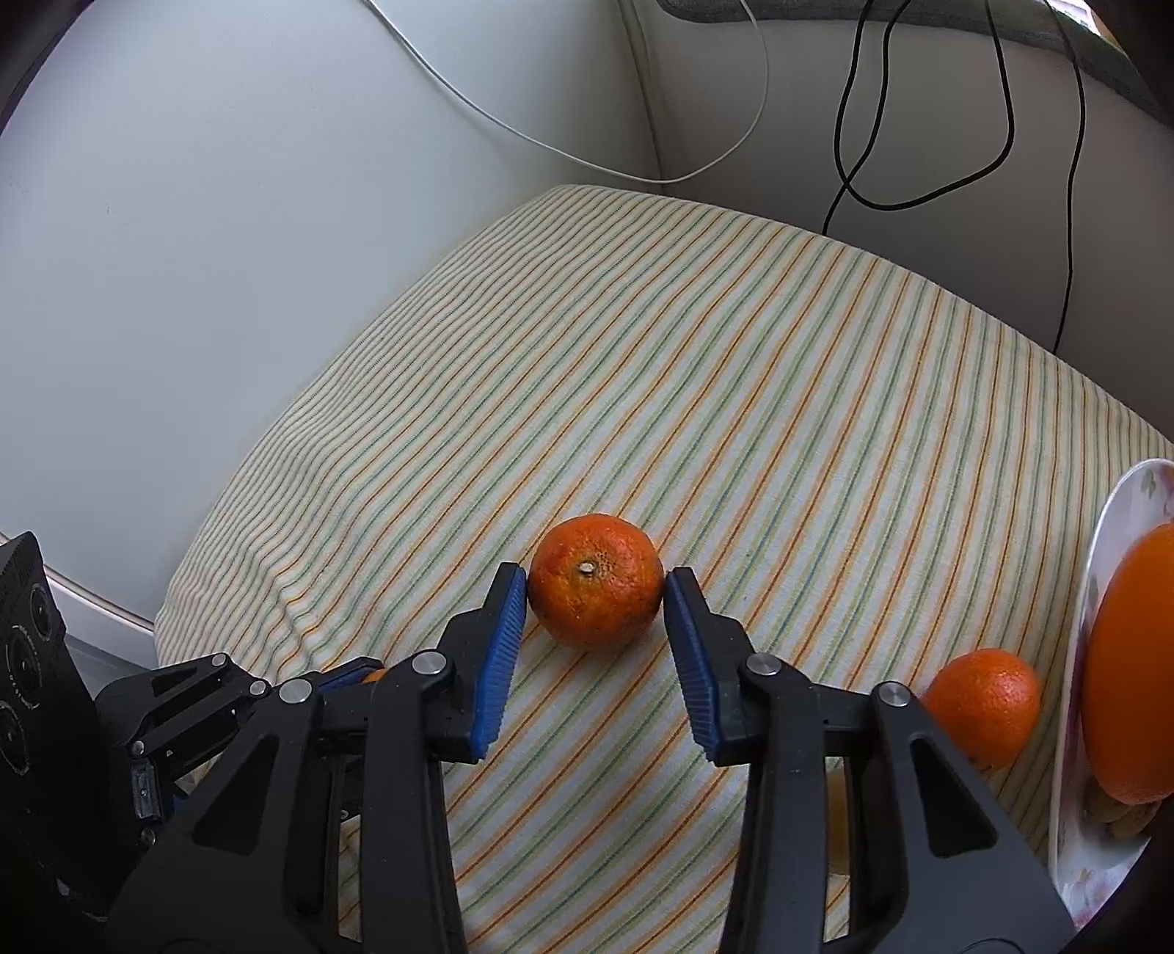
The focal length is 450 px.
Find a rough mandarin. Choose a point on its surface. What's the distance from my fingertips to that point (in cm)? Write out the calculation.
Where the fingertips would meet: at (594, 587), depth ~ 12.9 cm
Rough mandarin: at (596, 591), depth ~ 11.0 cm
Ahead = object depth - fingertip depth = 11.0 - 12.9 = -1.9 cm
Right of the fingertips ~ 0.1 cm
Down from the fingertips ~ -0.4 cm
Distance = sqrt(ahead**2 + right**2 + down**2) = sqrt((-1.9)**2 + 0.1**2 + (-0.4)**2) = 1.9 cm
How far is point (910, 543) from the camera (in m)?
0.117
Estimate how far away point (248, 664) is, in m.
0.146
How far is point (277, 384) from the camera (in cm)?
23.3
